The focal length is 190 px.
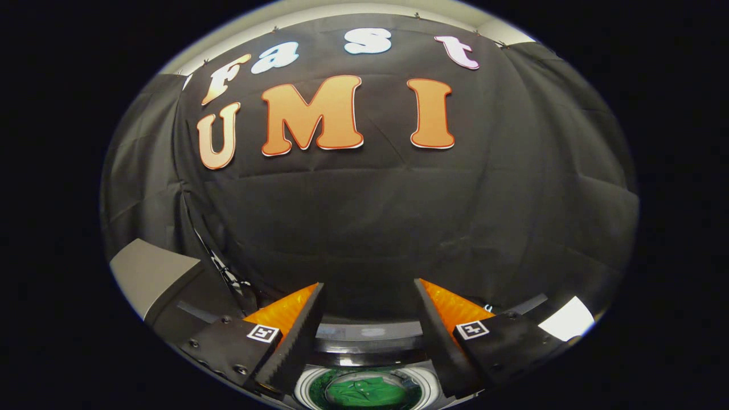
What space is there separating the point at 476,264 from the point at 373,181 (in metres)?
0.62

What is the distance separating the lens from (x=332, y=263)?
74.1cm

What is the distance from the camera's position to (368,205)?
2.073ft

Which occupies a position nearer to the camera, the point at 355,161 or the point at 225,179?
the point at 355,161

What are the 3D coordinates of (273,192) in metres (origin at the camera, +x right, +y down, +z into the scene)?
(-0.370, -0.091, 0.651)

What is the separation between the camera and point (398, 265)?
28.12 inches

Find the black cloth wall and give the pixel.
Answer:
(370,216)

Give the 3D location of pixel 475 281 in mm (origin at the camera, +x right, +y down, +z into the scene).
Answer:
(521, 387, 750)

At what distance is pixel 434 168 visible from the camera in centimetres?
58.0

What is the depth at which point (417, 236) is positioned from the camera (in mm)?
665

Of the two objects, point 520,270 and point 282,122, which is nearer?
point 282,122

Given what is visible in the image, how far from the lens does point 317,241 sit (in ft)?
2.33

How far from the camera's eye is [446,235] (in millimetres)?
667

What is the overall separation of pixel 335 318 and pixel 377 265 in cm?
53.8

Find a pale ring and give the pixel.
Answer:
[310,389]

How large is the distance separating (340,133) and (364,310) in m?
0.92

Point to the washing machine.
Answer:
[370, 341]

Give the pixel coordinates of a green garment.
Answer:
(364, 392)

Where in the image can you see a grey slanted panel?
(151, 273)

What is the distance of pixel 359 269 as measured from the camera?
736 mm

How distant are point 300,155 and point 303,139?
65 mm

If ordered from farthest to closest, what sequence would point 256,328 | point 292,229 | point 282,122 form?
1. point 292,229
2. point 282,122
3. point 256,328
